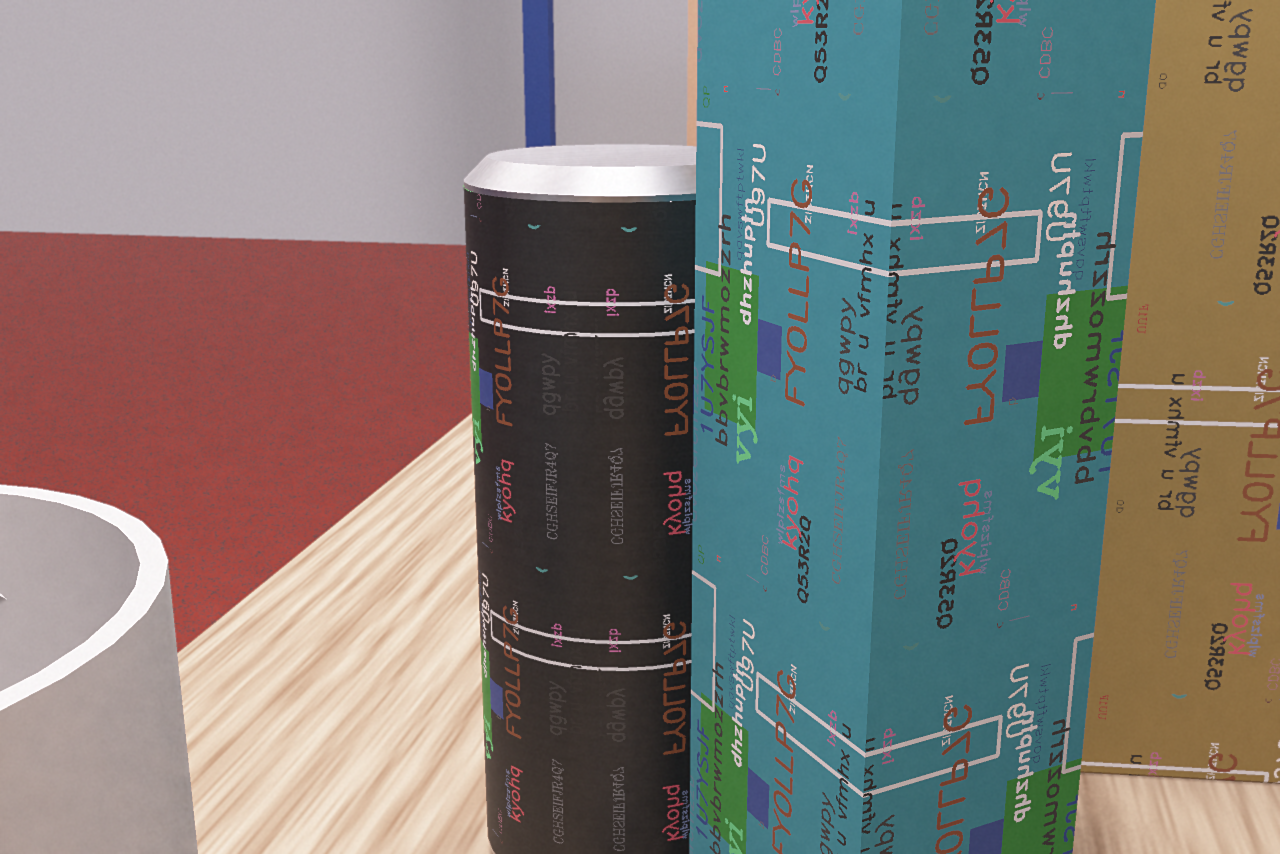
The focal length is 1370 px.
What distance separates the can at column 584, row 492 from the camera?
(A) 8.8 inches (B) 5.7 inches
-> (A) 8.8 inches
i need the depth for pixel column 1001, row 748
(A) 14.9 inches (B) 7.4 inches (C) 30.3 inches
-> (B) 7.4 inches
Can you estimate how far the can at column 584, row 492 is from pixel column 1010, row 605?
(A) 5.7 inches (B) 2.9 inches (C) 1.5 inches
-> (B) 2.9 inches
